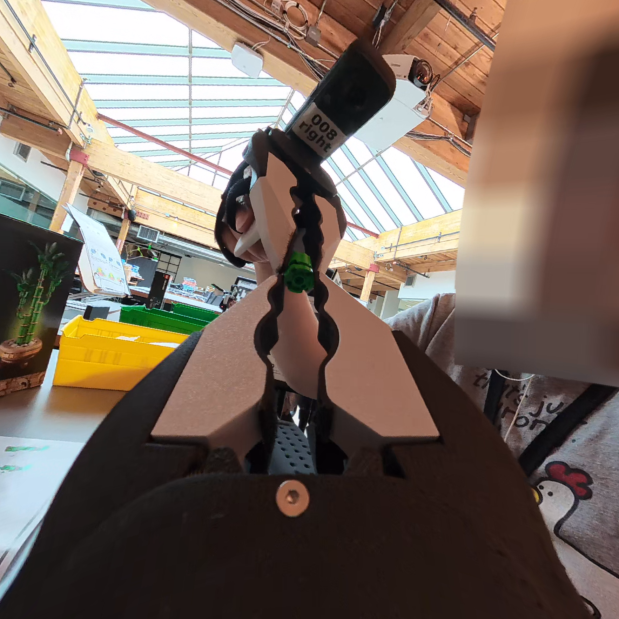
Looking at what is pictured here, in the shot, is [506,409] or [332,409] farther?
[506,409]

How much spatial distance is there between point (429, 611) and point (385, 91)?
255 millimetres

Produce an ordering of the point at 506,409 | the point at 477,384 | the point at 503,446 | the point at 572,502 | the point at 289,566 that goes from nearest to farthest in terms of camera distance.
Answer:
the point at 289,566
the point at 503,446
the point at 572,502
the point at 506,409
the point at 477,384

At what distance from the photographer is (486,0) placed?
1971mm

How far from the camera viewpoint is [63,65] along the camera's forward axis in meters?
4.081

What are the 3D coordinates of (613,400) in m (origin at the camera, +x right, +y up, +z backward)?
(0.288, -0.086, -0.280)

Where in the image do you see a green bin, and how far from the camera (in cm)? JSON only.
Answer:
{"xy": [161, 318], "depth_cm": 91.4}

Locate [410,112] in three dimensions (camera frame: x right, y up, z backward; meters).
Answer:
(0.740, 1.455, -2.068)

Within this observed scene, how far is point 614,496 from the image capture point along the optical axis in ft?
0.807

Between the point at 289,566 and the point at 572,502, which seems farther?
the point at 572,502

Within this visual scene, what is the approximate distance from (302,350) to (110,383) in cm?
41.1

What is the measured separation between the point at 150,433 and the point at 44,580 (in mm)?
25

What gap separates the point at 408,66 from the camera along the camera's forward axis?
179.3 centimetres

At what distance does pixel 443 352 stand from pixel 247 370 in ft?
1.282

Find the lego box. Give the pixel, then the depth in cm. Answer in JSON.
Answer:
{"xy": [8, 310], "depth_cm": 39.7}

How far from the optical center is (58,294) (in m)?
0.471

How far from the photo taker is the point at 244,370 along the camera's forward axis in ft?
0.264

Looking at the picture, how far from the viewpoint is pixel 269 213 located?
156mm

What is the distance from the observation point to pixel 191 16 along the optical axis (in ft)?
6.593
